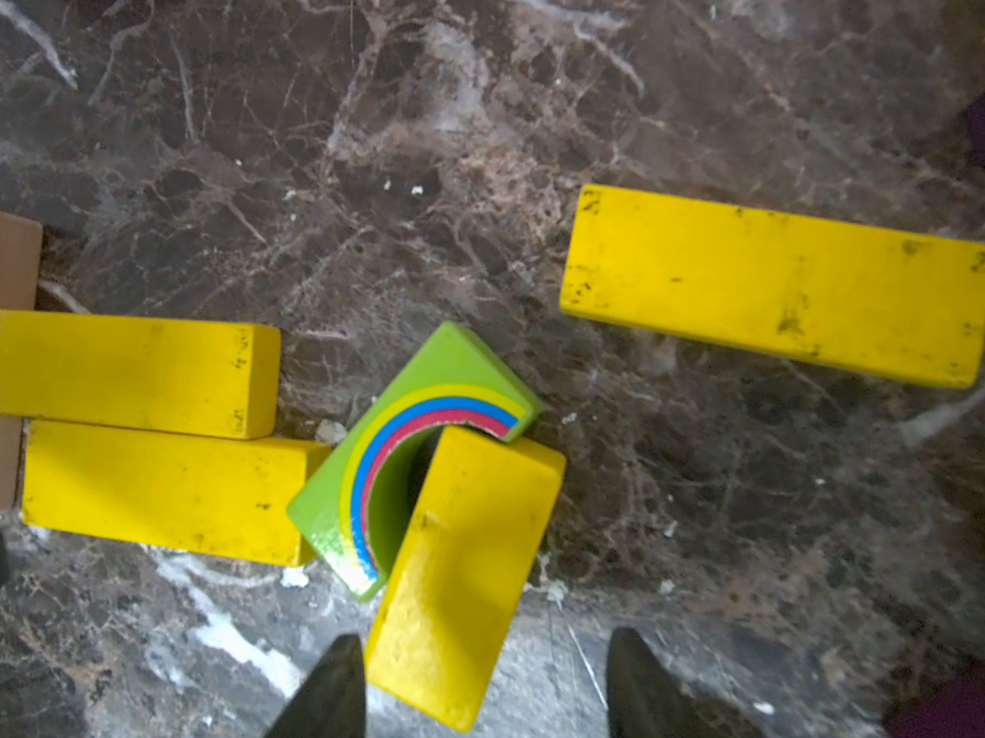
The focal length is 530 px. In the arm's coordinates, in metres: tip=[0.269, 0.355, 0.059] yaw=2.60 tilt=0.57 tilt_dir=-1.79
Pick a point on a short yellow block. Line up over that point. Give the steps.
Short yellow block: pixel (466, 568)
Going straight down, the gripper lands at: (506, 612)
Error right in the picture ≈ -0.008 m
Error up in the picture ≈ 0.008 m
Picture right, in the arm's axes = (cos(yaw), sin(yaw)) = (cos(2.60), sin(2.60)) = (-0.857, 0.516)
Picture up, in the arm's axes = (-sin(yaw), cos(yaw)) = (-0.516, -0.857)
Move = error right × picture right + error up × picture up = -0.008 × (-0.857, 0.516) + 0.008 × (-0.516, -0.857) = (0.003, -0.011) m
Target = tip + move = (0.269, 0.355) + (0.003, -0.011) = (0.272, 0.344) m
Distance to move = √(0.003² + (-0.011)²) = 0.011 m
Lined up before moving (within 0.02 m)? 0.011 < 0.02, so yes
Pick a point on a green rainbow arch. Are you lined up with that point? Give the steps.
Green rainbow arch: pixel (411, 397)
Going straight down, the gripper lands at: (506, 612)
Error right in the picture ≈ -0.022 m
Error up in the picture ≈ 0.044 m
Picture right, in the arm's axes = (cos(yaw), sin(yaw)) = (cos(2.60), sin(2.60)) = (-0.857, 0.516)
Picture up, in the arm's axes = (-sin(yaw), cos(yaw)) = (-0.516, -0.857)
Move = error right × picture right + error up × picture up = -0.022 × (-0.857, 0.516) + 0.044 × (-0.516, -0.857) = (-0.004, -0.049) m
Target = tip + move = (0.269, 0.355) + (-0.004, -0.049) = (0.265, 0.306) m
Distance to move = √((-0.004)² + (-0.049)²) = 0.049 m
Lined up (within 0.02 m)? 0.049 ≥ 0.02, so no
